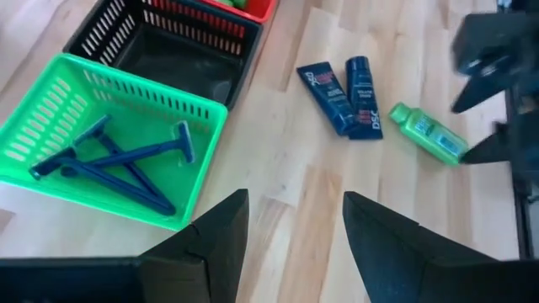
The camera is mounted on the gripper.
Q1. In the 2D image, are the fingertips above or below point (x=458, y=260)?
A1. The fingertips appear above point (x=458, y=260) in the 2D image.

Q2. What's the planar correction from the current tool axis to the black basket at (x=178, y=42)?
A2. Approximately 121 mm to the left and 70 mm up.

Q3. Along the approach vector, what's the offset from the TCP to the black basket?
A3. 251 mm along the approach axis.

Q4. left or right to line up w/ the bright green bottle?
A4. Going by the photo, right.

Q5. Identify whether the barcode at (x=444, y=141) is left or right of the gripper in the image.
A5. It's right for the barcode at (x=444, y=141).

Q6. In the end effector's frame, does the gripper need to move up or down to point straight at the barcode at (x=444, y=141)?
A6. For pointing at the barcode at (x=444, y=141), the required vertical shift in gripper coordinates is down.

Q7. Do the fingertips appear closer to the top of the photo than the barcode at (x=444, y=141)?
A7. No.

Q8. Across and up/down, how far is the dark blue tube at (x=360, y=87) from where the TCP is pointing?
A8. Go 96 mm to the right and 18 mm up.

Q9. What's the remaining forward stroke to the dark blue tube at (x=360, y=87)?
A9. 243 mm from the fingertips.

